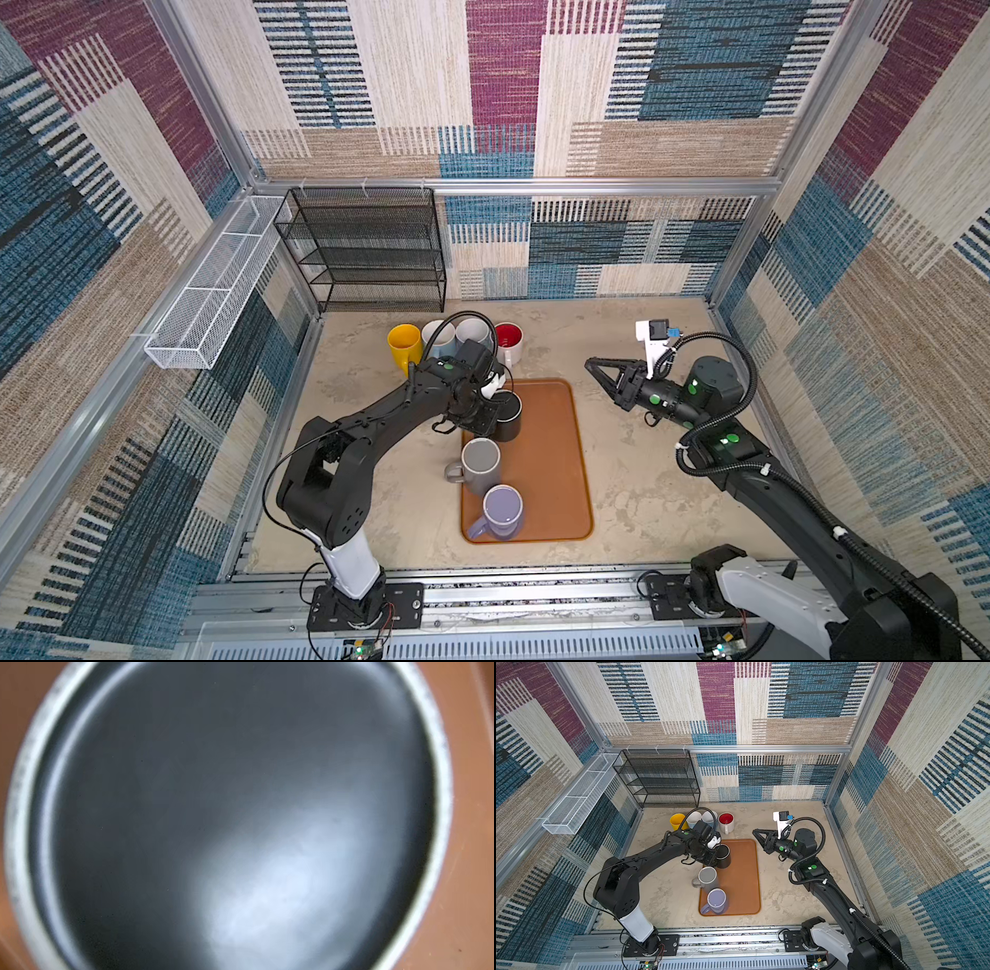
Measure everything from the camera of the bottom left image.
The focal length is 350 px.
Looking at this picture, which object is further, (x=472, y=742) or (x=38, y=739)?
(x=472, y=742)

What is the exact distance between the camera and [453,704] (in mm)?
204

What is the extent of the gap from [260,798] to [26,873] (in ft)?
0.14

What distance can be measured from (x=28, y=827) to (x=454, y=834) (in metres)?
0.22

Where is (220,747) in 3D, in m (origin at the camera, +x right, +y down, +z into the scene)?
(-0.005, -0.012, 0.063)

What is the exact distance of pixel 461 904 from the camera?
23.4cm

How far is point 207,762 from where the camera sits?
63 mm

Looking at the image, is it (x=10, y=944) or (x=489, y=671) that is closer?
(x=10, y=944)

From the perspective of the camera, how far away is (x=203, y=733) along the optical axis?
0.203ft

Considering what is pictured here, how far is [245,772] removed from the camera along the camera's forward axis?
0.213 ft

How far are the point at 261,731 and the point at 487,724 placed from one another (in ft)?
0.64

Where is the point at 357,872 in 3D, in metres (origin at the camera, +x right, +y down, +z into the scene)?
(0.019, 0.010, 0.072)

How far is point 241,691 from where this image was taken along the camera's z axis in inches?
2.46

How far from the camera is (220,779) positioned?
6.4 centimetres

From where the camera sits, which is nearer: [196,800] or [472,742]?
[196,800]

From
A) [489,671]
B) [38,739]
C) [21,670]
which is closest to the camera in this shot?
[38,739]

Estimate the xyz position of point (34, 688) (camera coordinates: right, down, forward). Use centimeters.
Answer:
(-8.2, -4.6, 12.1)

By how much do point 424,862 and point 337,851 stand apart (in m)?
0.02

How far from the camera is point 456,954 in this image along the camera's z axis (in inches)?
9.45

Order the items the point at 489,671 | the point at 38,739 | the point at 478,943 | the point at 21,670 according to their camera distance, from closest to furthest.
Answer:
the point at 38,739 → the point at 21,670 → the point at 489,671 → the point at 478,943

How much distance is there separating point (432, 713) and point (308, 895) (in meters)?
0.04

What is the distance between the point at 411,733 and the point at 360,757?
0.033ft

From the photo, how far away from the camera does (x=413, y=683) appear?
71 millimetres
